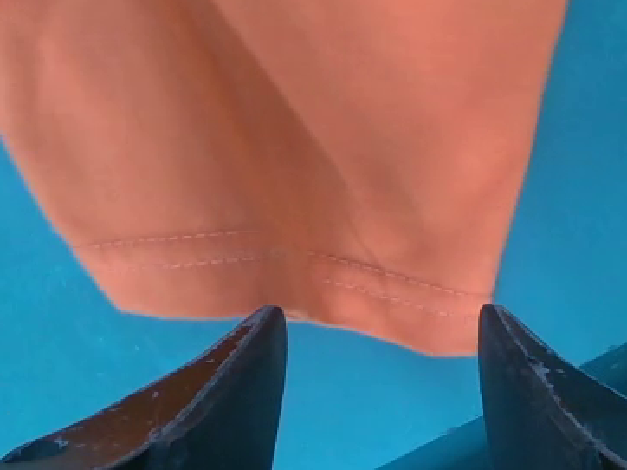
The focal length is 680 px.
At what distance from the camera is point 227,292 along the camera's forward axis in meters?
0.16

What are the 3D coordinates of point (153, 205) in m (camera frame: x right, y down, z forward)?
(-0.036, -0.007, 0.161)

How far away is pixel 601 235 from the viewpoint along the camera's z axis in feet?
0.59

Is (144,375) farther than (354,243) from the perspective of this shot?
Yes

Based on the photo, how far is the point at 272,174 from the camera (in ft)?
0.57

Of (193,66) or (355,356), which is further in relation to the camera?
(355,356)

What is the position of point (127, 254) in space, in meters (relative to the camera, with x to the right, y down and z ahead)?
(-0.043, 0.004, 0.166)

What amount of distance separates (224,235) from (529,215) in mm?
81

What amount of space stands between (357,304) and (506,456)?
0.283ft

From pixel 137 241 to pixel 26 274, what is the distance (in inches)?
2.18

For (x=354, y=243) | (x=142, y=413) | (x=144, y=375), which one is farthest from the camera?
(x=144, y=375)

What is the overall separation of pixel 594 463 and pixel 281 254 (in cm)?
10.5

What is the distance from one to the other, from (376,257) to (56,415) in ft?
0.37

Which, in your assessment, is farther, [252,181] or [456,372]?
[456,372]

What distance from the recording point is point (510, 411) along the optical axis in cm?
10.7

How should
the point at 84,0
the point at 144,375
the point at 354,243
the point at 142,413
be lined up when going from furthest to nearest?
the point at 144,375, the point at 354,243, the point at 84,0, the point at 142,413

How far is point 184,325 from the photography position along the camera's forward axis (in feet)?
0.66

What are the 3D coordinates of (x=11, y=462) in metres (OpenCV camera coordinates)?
(-0.030, 0.023, 0.072)

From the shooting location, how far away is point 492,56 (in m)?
0.16

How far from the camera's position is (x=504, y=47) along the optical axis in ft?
0.53

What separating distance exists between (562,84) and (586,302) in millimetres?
64

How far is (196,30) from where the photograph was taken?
0.16 m

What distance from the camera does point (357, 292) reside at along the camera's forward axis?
19.0cm
